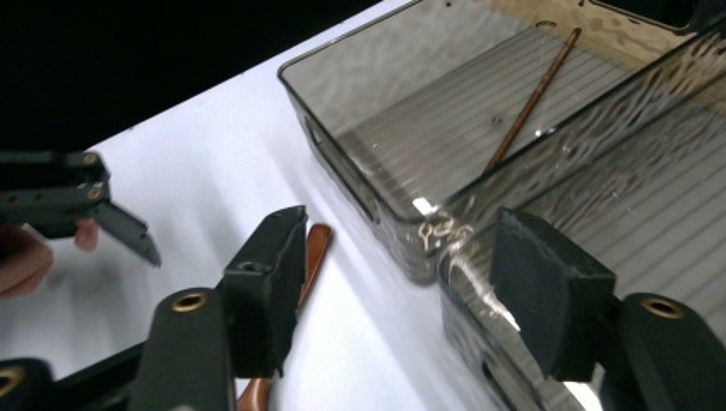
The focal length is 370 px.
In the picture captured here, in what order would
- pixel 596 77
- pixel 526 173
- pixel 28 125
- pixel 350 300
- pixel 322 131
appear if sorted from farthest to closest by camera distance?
pixel 28 125, pixel 596 77, pixel 350 300, pixel 322 131, pixel 526 173

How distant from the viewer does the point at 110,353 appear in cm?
23.9

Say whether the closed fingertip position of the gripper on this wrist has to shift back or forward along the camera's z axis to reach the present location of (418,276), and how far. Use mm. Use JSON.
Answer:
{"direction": "forward", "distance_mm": 100}

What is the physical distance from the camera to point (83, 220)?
20.4 cm

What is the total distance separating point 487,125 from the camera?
0.283 meters

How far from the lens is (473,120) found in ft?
0.946

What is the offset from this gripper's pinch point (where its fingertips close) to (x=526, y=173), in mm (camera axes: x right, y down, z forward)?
(70, -22, 67)

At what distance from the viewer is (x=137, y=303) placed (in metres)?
0.257

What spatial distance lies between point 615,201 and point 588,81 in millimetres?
115

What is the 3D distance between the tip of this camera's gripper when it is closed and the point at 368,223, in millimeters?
132

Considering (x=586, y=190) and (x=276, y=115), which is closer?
(x=586, y=190)

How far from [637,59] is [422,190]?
0.201 meters

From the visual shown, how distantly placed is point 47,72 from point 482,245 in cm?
50.8

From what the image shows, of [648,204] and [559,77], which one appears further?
[559,77]

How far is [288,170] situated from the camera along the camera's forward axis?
302 millimetres

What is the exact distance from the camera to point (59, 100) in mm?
432

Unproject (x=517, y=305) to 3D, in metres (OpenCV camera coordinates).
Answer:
(0.038, 0.024, 0.090)

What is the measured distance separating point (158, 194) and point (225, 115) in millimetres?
99

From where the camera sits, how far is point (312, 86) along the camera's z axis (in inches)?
10.57

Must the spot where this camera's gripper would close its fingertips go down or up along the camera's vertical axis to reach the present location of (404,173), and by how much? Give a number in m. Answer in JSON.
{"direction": "up", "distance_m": 0.030}

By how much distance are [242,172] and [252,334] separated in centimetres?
25.8

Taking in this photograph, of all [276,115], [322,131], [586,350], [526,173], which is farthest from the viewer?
[276,115]

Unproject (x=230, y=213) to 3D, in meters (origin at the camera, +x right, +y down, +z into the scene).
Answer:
(-0.103, 0.006, 0.288)

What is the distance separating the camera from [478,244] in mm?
148

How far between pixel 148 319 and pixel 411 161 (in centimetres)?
21.3

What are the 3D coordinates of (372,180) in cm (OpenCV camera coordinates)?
(0.7, -1.9, 27.6)

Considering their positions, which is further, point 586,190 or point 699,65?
point 699,65
